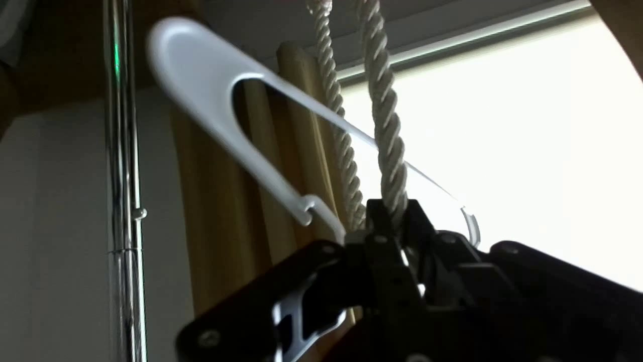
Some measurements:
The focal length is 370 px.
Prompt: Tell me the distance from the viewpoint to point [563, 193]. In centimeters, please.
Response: Approx. 114.6 centimeters.

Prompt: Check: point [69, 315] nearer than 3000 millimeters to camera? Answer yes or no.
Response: Yes.

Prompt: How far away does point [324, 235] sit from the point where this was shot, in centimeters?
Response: Approx. 112.3 centimeters.

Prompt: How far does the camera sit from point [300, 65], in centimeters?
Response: Approx. 120.9 centimeters.

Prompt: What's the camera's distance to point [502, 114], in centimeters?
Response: Approx. 123.5 centimeters.

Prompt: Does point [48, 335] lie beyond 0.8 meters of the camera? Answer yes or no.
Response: Yes.

